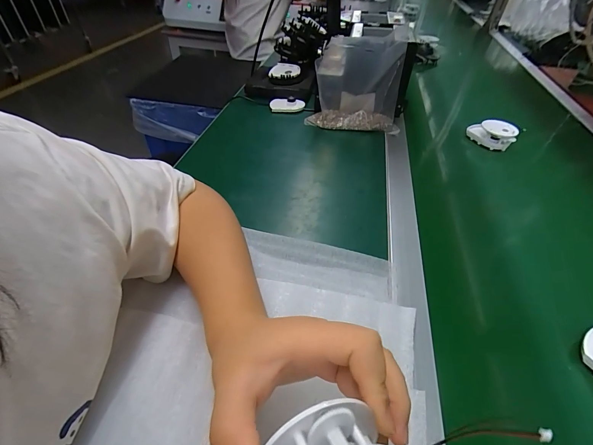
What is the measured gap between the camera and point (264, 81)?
0.730 meters

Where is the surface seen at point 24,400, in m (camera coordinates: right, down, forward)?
(-0.165, 0.108, 0.182)

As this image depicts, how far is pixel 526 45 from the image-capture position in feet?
3.816

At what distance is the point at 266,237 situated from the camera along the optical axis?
0.388 m

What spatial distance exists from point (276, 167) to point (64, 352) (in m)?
0.386

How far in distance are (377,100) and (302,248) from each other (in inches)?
14.62

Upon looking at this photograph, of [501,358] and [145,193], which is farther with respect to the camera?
[501,358]

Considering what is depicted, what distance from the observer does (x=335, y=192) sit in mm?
463

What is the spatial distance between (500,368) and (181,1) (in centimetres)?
230.7

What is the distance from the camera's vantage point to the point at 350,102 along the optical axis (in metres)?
0.601

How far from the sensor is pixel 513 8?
4.089 feet

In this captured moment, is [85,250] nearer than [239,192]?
Yes

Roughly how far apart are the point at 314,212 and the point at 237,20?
1.491 m

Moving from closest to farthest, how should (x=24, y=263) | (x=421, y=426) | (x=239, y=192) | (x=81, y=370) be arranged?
(x=24, y=263), (x=81, y=370), (x=421, y=426), (x=239, y=192)

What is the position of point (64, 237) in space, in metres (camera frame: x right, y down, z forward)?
(-0.159, 0.010, 0.205)

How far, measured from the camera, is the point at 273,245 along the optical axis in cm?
37.7

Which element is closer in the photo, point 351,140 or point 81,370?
point 81,370

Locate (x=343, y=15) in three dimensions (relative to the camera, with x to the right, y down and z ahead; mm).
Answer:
(120, -531, 770)

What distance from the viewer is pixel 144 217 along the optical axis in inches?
10.20

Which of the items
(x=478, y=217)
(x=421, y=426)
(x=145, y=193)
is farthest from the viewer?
(x=478, y=217)

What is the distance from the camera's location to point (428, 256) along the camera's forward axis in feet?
6.097

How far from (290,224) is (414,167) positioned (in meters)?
1.611

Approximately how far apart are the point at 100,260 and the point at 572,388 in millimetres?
814
